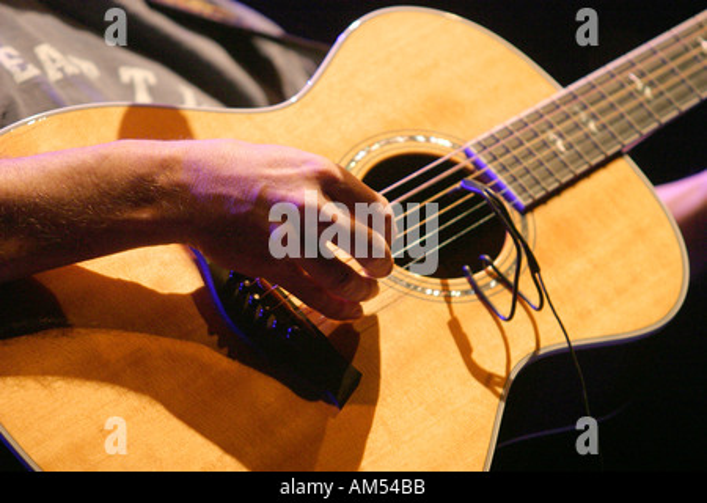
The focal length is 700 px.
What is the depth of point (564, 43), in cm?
72.3
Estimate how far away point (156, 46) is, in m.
0.580
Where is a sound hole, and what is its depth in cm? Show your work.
Position in the image: (453, 214)
Edge pixels: (387, 159), (481, 268)
Size in pixels = sqrt((481 - 387)**2 + (268 - 159)**2) = 144 px
Real size ~ 10.8 cm
Distance = focal length * real size / size in pixels = 700 * 10.8 / 144 = 52.5 cm
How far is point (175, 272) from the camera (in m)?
0.415
